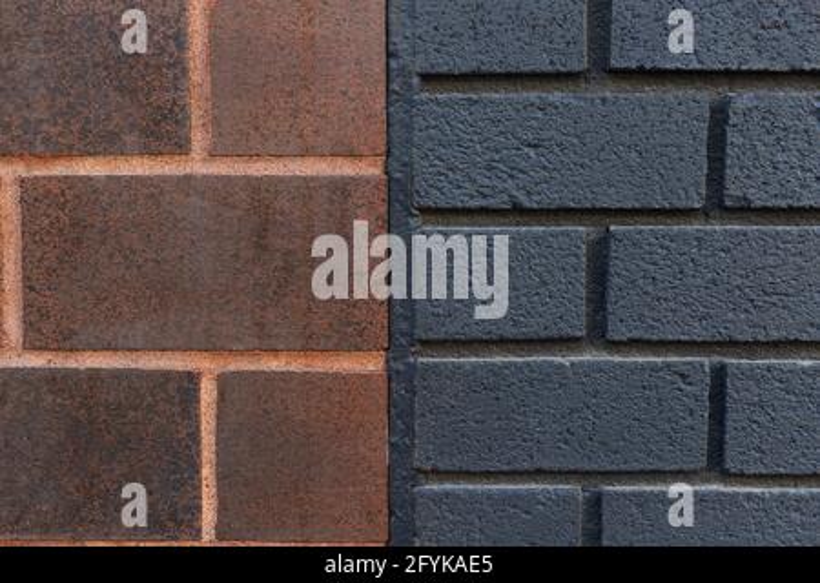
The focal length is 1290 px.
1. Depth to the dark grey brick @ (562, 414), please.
Approximately 90.6 cm
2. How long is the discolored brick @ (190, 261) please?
Approximately 24.7 cm
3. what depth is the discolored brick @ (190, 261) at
Approximately 90.0 cm
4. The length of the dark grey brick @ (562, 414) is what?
Approximately 20.2 cm
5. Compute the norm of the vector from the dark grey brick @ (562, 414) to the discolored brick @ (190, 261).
Approximately 28.1 cm
